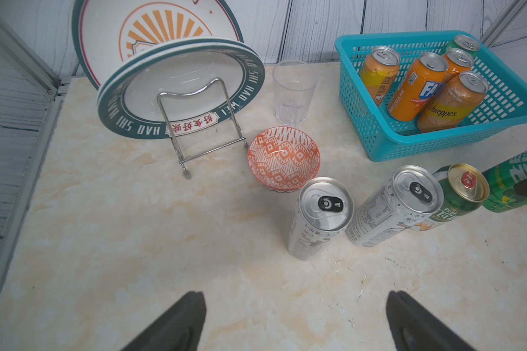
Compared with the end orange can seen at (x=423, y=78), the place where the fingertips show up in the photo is lower.
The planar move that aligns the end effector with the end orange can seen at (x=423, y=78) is 9.5 inches right and 3.4 inches up.
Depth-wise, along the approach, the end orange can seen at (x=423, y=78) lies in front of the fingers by 13.3 inches.
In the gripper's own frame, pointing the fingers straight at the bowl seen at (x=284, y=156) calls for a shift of 0.4 inches left and 1.3 inches down.
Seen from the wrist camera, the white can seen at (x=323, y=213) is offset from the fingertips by 1.2 inches right.
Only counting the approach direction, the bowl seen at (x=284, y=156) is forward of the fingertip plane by 11.0 inches.
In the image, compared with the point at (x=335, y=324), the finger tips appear higher.
